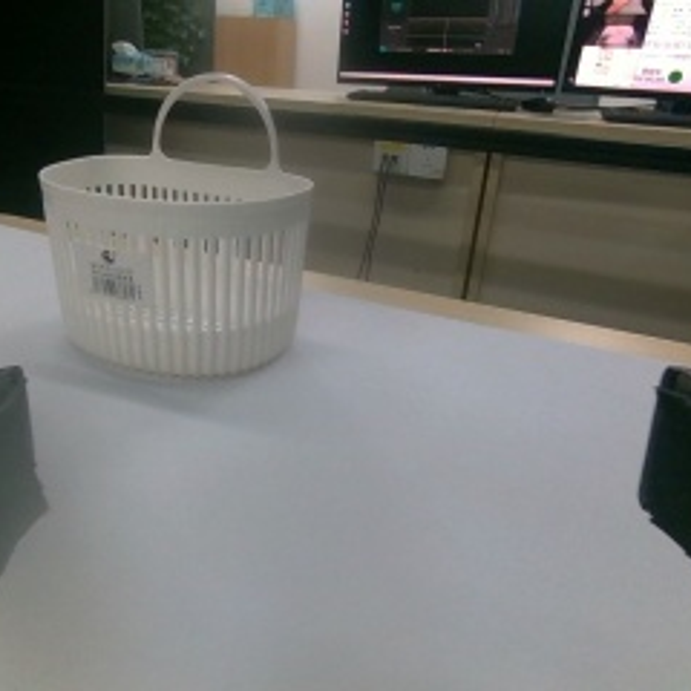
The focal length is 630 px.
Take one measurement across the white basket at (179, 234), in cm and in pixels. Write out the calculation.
Real size ≈ 14.4 cm
Edges: (54, 251), (310, 208)
Size in the image = sqrt((310 - 54)^2 + (251 - 208)^2) = 260 px
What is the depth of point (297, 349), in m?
0.392
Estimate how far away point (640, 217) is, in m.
1.349
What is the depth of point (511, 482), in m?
0.277
